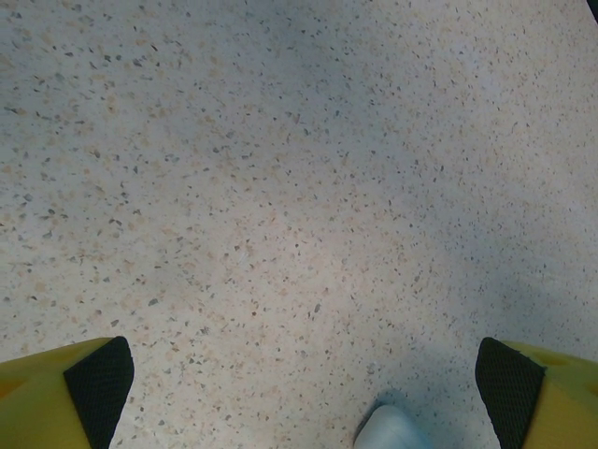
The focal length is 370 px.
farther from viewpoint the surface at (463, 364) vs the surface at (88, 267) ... surface at (463, 364)
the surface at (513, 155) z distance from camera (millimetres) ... 315
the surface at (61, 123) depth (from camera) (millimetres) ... 156
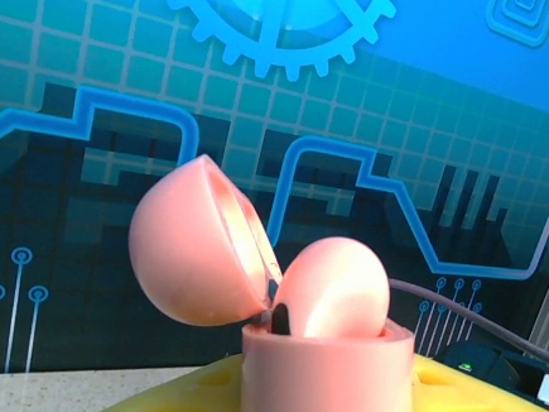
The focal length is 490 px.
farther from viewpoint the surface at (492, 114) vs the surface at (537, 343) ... surface at (537, 343)
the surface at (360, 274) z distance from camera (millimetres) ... 63
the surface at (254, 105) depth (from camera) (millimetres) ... 529
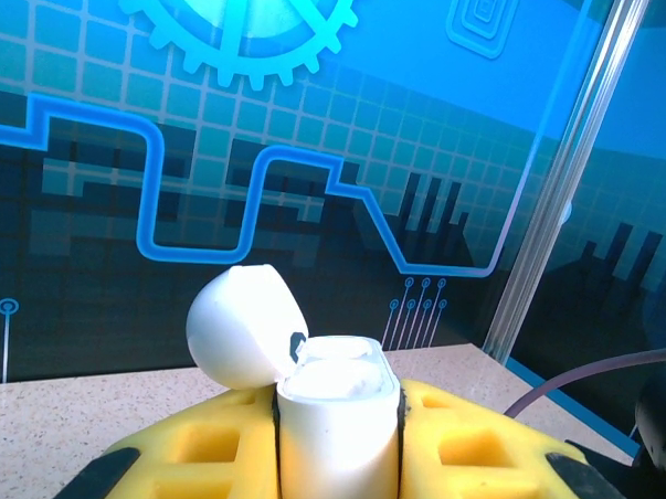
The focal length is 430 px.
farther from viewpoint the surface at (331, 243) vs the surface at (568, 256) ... surface at (568, 256)
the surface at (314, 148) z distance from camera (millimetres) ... 533
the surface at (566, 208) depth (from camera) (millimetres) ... 755
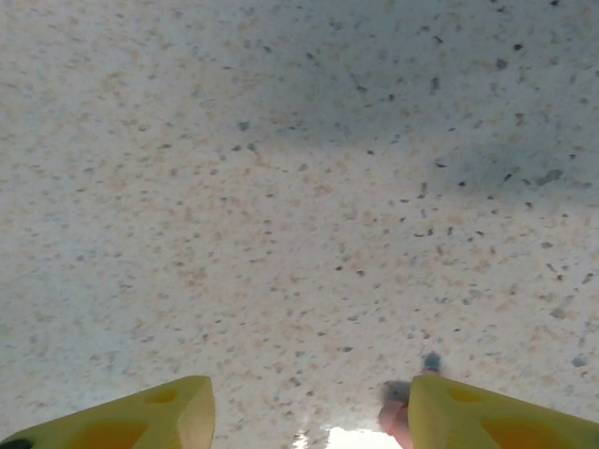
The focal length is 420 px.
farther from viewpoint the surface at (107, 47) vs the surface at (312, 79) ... surface at (107, 47)
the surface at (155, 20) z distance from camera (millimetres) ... 175
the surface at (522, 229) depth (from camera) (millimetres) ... 134
